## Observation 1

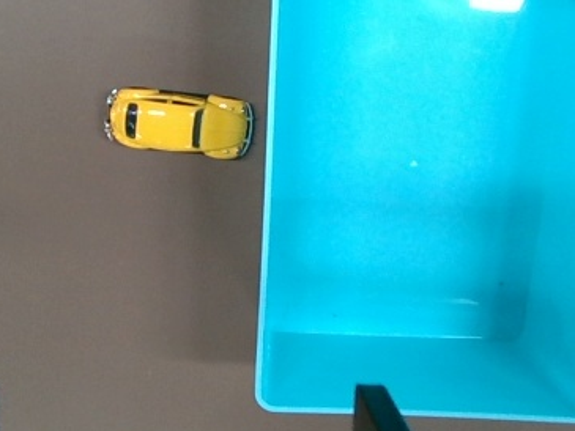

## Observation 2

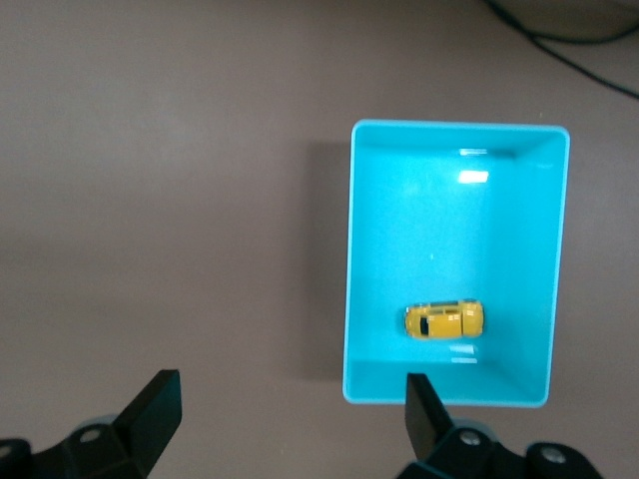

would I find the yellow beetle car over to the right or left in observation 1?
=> left
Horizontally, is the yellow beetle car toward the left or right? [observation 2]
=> right
